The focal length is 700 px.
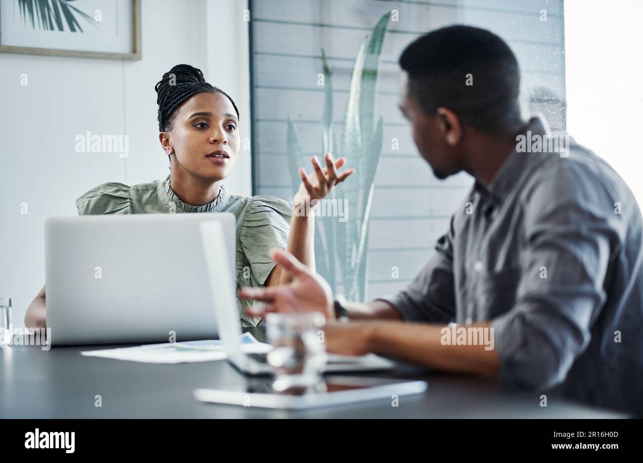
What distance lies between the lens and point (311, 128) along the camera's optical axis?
3.38 metres

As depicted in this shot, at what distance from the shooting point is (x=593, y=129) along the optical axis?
6.54 ft

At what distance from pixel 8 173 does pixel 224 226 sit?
200cm

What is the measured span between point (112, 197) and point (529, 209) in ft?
5.42

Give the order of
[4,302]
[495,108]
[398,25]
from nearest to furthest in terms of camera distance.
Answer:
[495,108], [4,302], [398,25]

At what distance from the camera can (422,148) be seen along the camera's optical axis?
1388 mm

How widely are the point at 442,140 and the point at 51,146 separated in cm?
240

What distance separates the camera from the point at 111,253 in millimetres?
1550

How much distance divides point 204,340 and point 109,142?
1966mm

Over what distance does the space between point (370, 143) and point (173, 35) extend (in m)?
1.15

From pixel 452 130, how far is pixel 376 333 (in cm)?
46

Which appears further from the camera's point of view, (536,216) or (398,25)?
(398,25)

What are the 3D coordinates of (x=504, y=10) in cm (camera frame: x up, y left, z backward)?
(76, -63, -240)

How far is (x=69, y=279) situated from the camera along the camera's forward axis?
1538 millimetres

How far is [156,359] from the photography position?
1.38 m

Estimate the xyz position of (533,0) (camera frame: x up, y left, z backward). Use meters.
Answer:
(0.75, -0.68, -2.24)

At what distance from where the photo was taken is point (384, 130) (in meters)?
3.07

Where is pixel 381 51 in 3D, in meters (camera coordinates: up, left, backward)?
(0.79, -0.26, -3.07)

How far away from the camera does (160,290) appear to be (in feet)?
5.17

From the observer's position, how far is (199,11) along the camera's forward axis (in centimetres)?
344

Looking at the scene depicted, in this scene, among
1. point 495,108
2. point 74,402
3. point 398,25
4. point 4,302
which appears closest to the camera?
point 74,402

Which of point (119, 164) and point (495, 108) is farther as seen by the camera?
point (119, 164)

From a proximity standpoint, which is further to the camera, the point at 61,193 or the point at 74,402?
the point at 61,193
